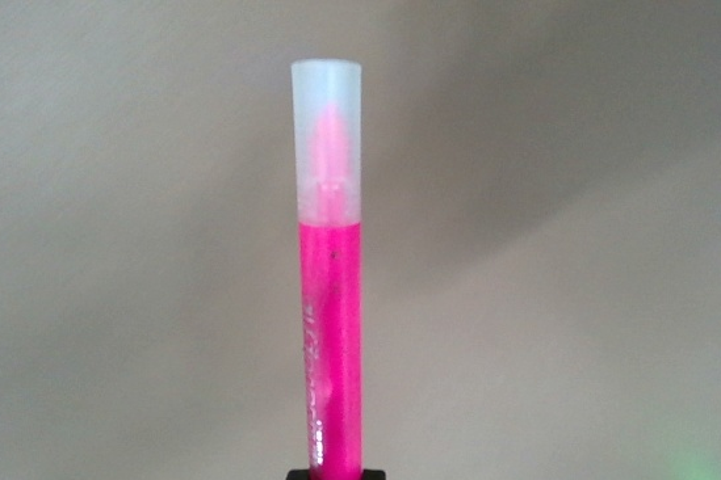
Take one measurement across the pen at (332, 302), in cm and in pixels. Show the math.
Physical size ≈ 1.5 cm
Edge pixels: (303, 303), (362, 302)
Size in pixels = √((362 − 303)² + (303 − 302)²) = 59 px
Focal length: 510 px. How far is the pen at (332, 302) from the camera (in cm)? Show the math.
Distance from the camera = focal length × physical size / size in pixels = 510 × 1.5 / 59 = 13.0 cm
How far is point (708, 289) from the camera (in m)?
0.291
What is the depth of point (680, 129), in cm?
23.0
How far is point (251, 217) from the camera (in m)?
0.237
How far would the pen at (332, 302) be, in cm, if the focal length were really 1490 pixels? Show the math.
Distance from the camera = focal length × physical size / size in pixels = 1490 × 1.5 / 59 = 37.9 cm
